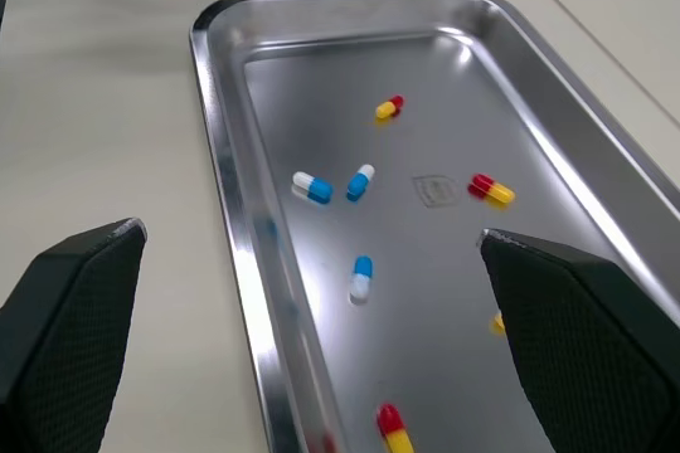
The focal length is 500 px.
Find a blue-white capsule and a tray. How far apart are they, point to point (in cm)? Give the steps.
Blue-white capsule: pixel (317, 189), depth ≈ 23.8 cm
Tray: pixel (297, 67), depth ≈ 29.6 cm
Offset across the image ≈ 7.5 cm
Depth offset = 29.6 − 23.8 = 5.8 cm
Total distance = √(offset across the image² + depth offset²) = √(7.5² + 5.8²) = 9.5 cm
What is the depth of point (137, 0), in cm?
32.8
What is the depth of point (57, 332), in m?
0.062
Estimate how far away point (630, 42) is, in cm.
33.5
